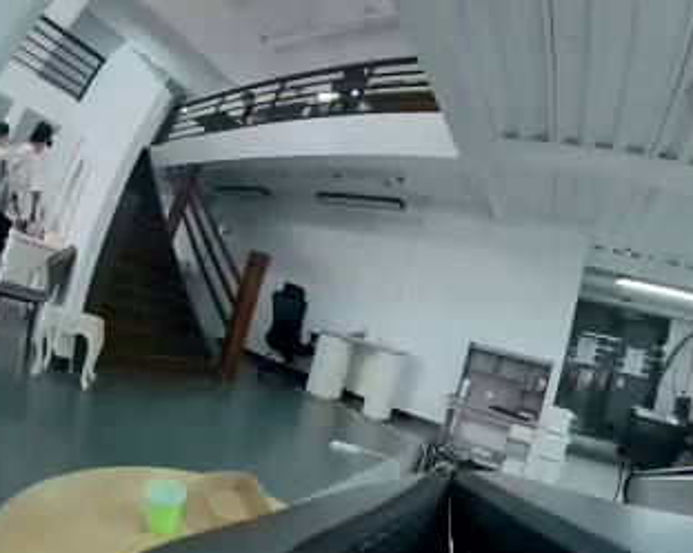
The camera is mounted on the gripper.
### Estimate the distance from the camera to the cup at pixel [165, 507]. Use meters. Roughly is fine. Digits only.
0.5

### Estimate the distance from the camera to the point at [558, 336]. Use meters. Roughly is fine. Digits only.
2.9

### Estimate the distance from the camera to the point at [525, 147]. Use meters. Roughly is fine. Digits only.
2.3

